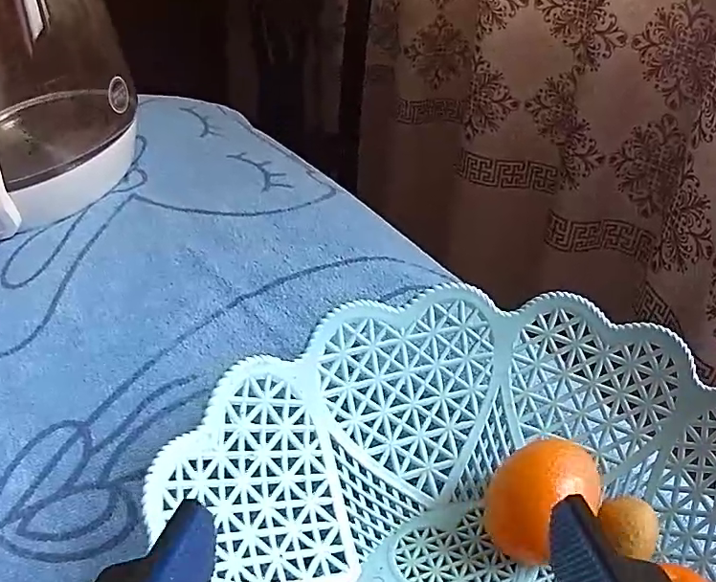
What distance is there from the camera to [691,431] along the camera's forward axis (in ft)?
0.596

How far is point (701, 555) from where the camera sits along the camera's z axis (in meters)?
0.163

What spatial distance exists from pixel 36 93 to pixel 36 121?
0.017m

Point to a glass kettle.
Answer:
(24,76)

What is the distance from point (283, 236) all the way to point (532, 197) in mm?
656

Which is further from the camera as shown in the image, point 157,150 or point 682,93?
point 682,93

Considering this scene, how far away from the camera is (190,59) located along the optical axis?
1793 mm

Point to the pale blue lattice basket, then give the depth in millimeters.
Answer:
(291,449), 182 millimeters

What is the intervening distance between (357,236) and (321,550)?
182mm

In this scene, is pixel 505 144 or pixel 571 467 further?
pixel 505 144

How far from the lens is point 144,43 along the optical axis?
1696 mm

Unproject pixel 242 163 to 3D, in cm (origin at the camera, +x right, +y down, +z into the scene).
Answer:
(-7.6, -8.5, 37.8)

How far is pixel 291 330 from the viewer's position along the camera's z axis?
258mm

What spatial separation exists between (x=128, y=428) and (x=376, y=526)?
0.104 meters

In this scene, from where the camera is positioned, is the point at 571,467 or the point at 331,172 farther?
the point at 331,172

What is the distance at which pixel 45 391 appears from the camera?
8.94 inches

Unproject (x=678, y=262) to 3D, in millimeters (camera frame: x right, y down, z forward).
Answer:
(345, -37, 571)

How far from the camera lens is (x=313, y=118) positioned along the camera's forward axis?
1.209 meters

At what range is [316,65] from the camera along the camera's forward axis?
1.146 metres
